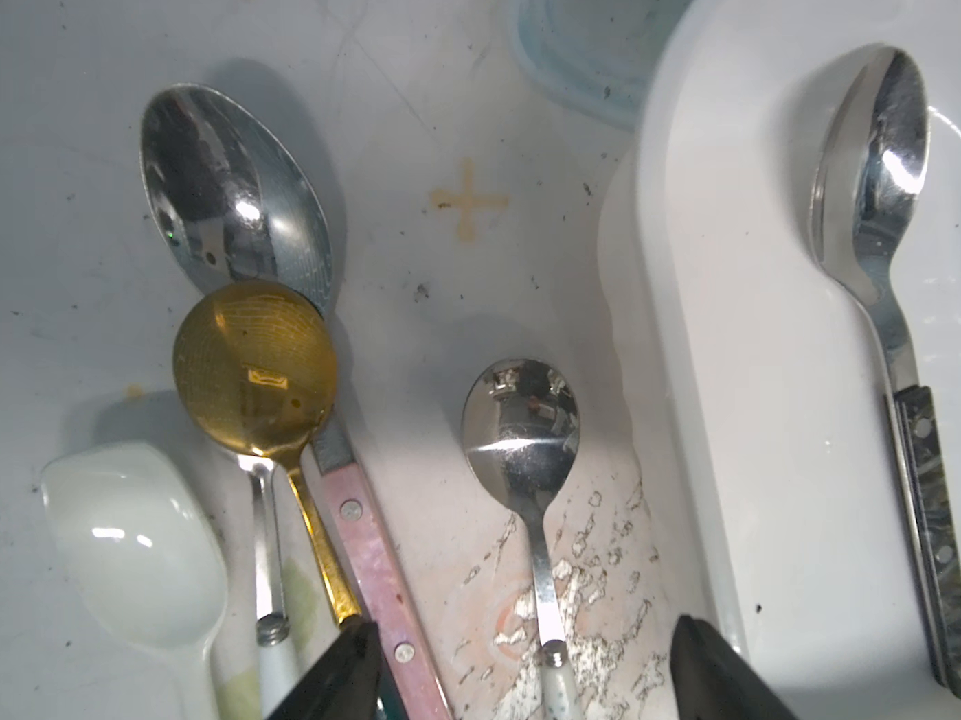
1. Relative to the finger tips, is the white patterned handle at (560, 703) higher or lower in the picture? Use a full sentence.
The white patterned handle at (560, 703) is lower in the picture.
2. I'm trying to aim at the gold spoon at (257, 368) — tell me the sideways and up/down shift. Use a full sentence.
Aiming the tool tip at the gold spoon at (257, 368) without moving forward requires 73 millimetres to the left and 30 millimetres up.
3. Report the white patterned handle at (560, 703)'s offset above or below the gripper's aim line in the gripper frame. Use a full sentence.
Viewed through the wrist-mounted camera, the white patterned handle at (560, 703) is displaced vertically from the gripper's boresight by 79 millimetres down.
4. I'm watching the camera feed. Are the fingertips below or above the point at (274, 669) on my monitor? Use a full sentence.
In the image, the fingertips are above the point at (274, 669).
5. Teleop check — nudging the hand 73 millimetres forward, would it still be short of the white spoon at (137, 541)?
no
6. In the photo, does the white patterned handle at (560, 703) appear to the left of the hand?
no
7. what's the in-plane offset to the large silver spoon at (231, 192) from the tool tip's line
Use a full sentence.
The planar move that aligns the end effector with the large silver spoon at (231, 192) is 73 millimetres to the left and 71 millimetres up.
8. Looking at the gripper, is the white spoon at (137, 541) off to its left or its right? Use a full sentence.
Aligning the TCP with the white spoon at (137, 541) requires a shift to the left.
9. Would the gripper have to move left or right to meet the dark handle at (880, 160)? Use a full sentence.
The side of the gripper that the dark handle at (880, 160) is on is the right.
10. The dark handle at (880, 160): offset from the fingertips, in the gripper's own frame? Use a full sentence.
Measured from the fingertips in the gripper frame, the dark handle at (880, 160) lies 96 millimetres to the right, 76 millimetres up and 73 millimetres forward.
